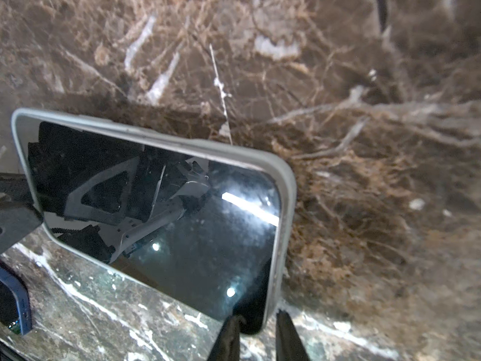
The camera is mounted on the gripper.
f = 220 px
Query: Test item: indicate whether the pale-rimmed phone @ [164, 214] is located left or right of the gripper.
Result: left
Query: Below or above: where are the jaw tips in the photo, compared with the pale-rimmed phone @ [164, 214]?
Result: below
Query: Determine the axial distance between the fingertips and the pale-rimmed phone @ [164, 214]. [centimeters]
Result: 2.3 cm
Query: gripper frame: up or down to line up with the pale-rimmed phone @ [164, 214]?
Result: up
